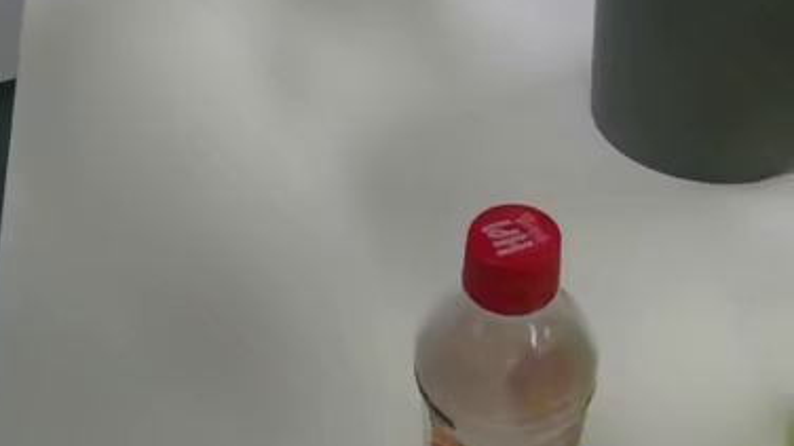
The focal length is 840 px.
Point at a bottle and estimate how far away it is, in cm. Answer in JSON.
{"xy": [507, 381], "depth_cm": 28.6}
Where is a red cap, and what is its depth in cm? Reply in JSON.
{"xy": [507, 261], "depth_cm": 26.0}
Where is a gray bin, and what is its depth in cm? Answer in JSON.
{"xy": [693, 43], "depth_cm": 48.3}
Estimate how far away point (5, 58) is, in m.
2.03
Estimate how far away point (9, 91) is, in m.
2.16
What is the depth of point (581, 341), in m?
0.29
